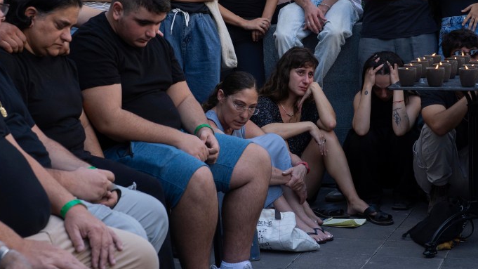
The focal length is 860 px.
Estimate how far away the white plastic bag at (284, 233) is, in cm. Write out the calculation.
Edge pixels: (257, 238), (319, 244)
Real span ≈ 36.8 cm
Span in the image = √((319 − 257)² + (244 − 238)²) = 62 px
Distance = focal length × real span / span in the image = 860 × 36.8 / 62 = 510.5 cm
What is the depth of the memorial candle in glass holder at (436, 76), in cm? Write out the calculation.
Edge pixels: (435, 63), (435, 87)
Real span ≈ 12.6 cm
Span in the image = 87 − 63 = 24 px
Distance = focal length × real span / span in the image = 860 × 12.6 / 24 = 451.5 cm
